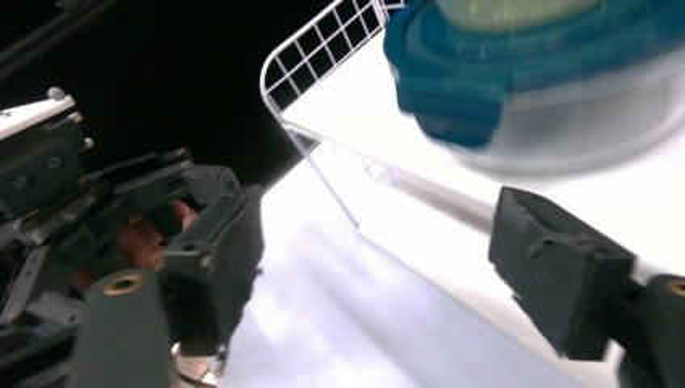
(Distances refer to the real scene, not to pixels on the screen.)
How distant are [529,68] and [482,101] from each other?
0.061ft

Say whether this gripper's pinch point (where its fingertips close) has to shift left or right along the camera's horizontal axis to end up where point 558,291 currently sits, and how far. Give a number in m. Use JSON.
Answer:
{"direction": "right", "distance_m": 0.037}

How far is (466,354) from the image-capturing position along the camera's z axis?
0.32 meters

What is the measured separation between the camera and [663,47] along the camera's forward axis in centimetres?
11.2

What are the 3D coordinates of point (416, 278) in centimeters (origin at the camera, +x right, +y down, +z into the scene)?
(8.2, 9.4, 38.9)

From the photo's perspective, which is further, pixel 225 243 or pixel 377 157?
pixel 377 157

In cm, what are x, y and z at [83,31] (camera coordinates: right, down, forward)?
(-66.1, -41.4, 89.1)

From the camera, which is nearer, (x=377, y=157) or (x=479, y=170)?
(x=479, y=170)

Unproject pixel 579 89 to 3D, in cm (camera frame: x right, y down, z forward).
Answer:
(8.2, -3.6, 12.1)

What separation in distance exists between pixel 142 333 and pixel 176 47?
1157 mm

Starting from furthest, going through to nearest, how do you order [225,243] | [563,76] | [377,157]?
[377,157]
[563,76]
[225,243]

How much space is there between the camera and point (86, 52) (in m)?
0.91

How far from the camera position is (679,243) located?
0.420 feet

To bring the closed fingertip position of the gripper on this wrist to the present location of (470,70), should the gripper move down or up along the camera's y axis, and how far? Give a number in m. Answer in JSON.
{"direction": "up", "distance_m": 0.054}

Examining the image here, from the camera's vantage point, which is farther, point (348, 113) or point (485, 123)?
point (348, 113)

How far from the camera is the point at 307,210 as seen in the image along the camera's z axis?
1.785ft

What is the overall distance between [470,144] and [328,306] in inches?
12.57

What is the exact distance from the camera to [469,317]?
0.34m

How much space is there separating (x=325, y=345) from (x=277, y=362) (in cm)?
6.2

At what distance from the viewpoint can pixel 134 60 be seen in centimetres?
97.7

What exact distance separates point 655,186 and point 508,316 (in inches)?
7.89

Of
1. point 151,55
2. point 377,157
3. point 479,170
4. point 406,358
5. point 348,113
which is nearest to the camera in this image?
point 479,170

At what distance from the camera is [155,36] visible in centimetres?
98.2

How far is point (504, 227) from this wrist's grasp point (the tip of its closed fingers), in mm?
40

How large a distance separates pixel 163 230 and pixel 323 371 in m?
0.22

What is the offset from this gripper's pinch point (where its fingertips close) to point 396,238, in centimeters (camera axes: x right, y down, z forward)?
(5.6, 4.7, 30.7)

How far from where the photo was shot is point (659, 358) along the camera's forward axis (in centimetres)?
5.7
